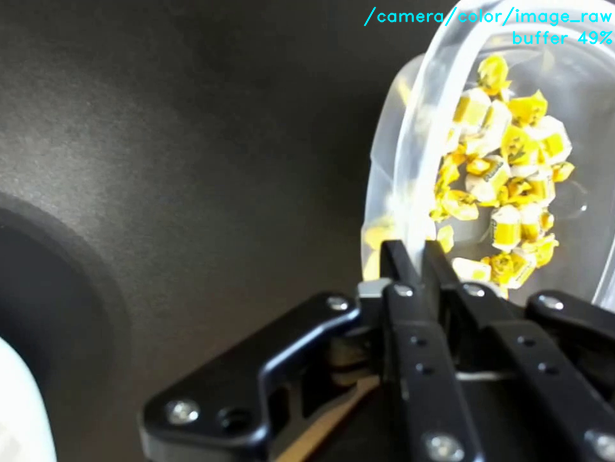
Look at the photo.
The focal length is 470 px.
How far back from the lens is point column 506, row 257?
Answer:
In this image, the depth of point column 506, row 257 is roughly 23.1 centimetres.
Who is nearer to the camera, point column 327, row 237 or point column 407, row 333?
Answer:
Comparing point column 327, row 237 and point column 407, row 333, the smaller distance from the camera belongs to point column 407, row 333.
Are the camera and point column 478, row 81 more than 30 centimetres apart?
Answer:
No.
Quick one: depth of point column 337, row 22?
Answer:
By my estimate, point column 337, row 22 is 24.4 centimetres from the camera.
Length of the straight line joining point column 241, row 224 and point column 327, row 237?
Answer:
The Euclidean distance from point column 241, row 224 to point column 327, row 237 measures 5.2 centimetres.
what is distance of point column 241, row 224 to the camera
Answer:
The estimated depth of point column 241, row 224 from the camera is 27.0 centimetres.
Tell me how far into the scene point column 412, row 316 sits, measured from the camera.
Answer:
Point column 412, row 316 lies at roughly 11.3 centimetres from the camera.
